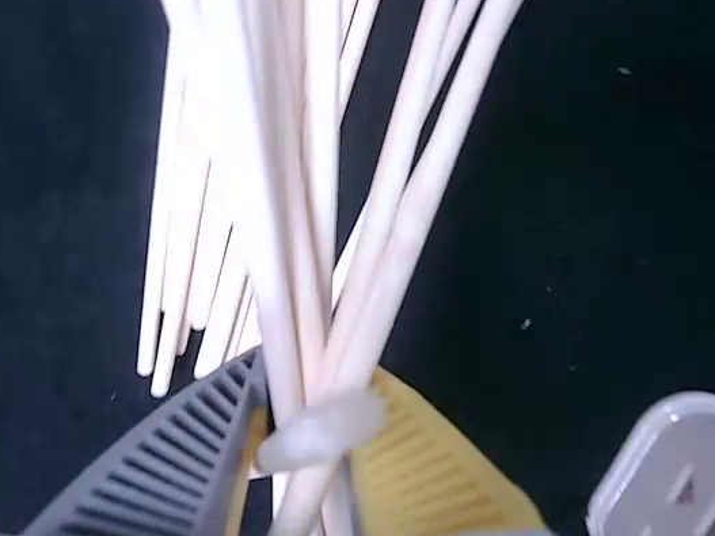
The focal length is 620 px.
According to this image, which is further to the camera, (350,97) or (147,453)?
(350,97)

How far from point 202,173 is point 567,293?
125 mm

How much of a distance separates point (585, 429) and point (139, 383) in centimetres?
16.2

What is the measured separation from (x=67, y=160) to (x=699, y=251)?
0.20 m

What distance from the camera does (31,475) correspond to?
8.98 inches

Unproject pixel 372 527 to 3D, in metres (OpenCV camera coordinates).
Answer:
(0.002, 0.036, 0.085)

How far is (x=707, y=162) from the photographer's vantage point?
7.80 inches

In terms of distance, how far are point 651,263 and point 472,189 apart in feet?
0.22

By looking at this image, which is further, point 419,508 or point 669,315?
point 669,315

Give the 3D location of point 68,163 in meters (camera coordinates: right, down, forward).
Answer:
(-0.089, -0.032, 0.186)

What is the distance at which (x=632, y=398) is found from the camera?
0.23 metres

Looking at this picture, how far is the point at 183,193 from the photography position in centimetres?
18.9

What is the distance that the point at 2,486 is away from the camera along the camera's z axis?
0.23 m

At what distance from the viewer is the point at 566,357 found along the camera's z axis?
220mm

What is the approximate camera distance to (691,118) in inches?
7.58

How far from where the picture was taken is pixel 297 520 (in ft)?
0.36

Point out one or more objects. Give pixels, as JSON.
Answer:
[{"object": "white band", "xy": [316, 432]}]
